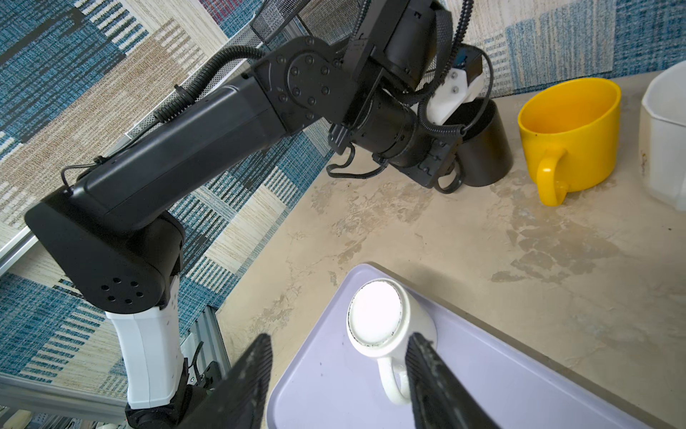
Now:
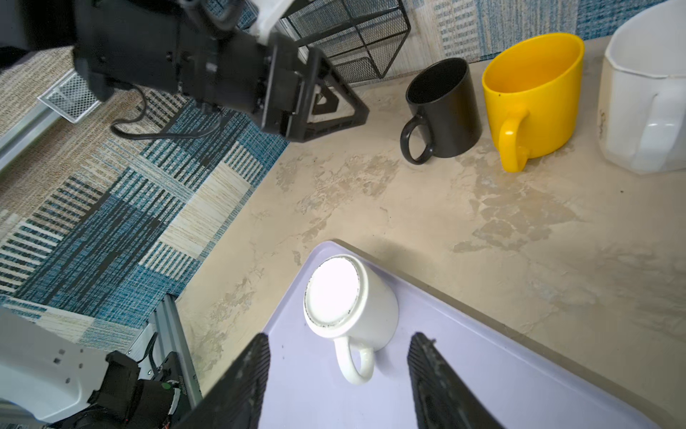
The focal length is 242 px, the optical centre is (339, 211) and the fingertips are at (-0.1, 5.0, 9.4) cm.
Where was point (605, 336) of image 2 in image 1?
[657, 376]
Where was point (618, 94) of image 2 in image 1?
[657, 140]
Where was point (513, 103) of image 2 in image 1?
[550, 142]
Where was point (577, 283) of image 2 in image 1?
[624, 320]
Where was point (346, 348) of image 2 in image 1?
[389, 368]
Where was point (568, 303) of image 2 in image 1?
[616, 340]
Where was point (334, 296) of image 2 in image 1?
[377, 317]
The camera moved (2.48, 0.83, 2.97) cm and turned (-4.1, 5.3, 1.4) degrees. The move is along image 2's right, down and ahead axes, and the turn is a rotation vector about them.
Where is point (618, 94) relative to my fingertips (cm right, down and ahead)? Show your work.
Match in image 1: (657, 140)
Lens distortion: small, but non-square pixels can throw off triangulation
Estimated depth ≈ 18.5 cm
Right of the camera ≈ 21.5 cm
Down from the camera ≈ -8.4 cm
Offset = (right, down, depth) − fingertips = (21.5, -8.4, 18.5) − (-0.1, 5.0, 9.4) = (21.6, -13.4, 9.1) cm
Between the fingers? no
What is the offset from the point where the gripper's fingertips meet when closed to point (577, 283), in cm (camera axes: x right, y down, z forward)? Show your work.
Match in image 1: (624, 320)
Lens distortion: small
Without the rotation = (624, 320) rotated by (4.1, -5.3, -1.4) degrees = (571, 285)
Disparity in x = 571 − 577 = -6 px, too small to triangulate
Estimated depth ≈ 21.2 cm
Right of the camera ≈ 21.0 cm
Down from the camera ≈ 6.0 cm
Offset = (right, down, depth) − fingertips = (21.0, 6.0, 21.2) − (-0.1, 5.0, 9.4) = (21.1, 1.0, 11.8) cm
Between the fingers? no
